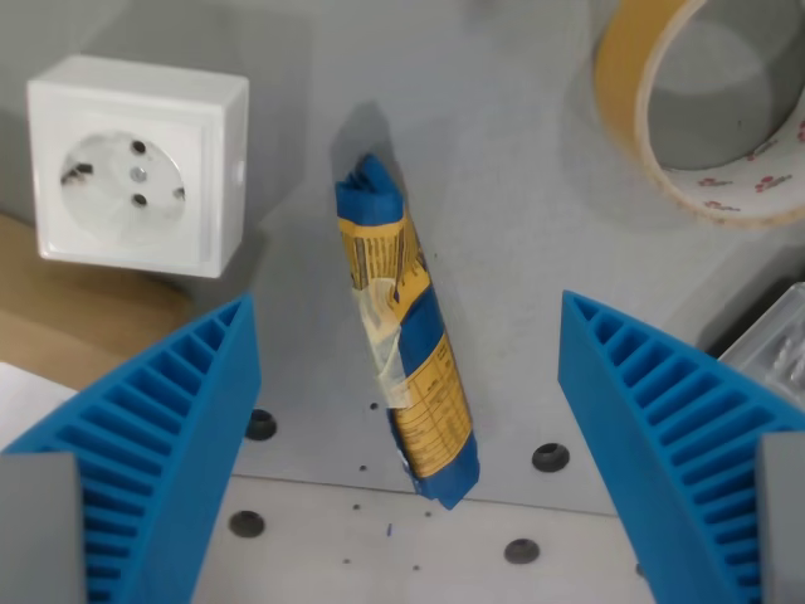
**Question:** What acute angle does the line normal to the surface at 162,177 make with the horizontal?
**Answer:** 59 degrees

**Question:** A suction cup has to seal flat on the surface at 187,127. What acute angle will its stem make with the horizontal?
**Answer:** 84 degrees

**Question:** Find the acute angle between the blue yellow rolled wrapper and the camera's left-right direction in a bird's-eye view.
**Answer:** 74 degrees

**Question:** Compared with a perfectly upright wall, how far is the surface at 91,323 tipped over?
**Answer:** 4 degrees

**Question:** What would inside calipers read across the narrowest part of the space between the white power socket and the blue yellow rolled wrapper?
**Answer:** 3 centimetres

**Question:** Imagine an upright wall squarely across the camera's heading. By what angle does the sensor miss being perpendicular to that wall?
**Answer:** 27 degrees

